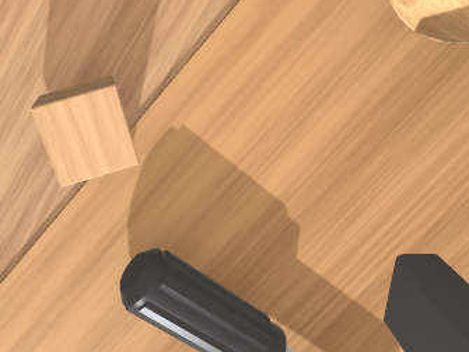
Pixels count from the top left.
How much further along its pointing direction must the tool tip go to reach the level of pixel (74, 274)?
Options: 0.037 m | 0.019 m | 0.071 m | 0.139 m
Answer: 0.019 m
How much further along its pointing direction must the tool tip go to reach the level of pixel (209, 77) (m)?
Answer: 0.028 m
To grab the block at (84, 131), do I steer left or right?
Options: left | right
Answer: left
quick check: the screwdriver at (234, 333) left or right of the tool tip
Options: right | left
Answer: right
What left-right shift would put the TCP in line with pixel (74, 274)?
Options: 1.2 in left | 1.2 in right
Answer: 1.2 in left
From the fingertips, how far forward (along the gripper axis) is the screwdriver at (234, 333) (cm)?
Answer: 0.8 cm
